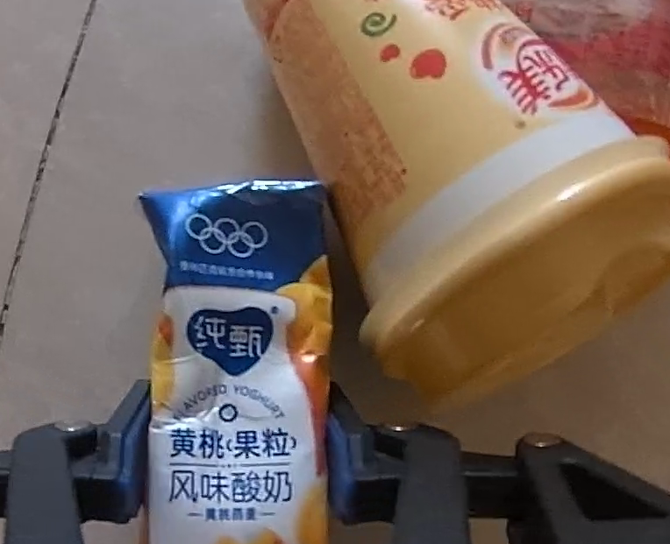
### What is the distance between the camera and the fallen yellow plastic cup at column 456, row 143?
13 cm

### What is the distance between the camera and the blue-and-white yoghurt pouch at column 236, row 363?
12 cm

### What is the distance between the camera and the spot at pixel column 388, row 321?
12 cm

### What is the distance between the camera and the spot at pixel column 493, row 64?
13 cm

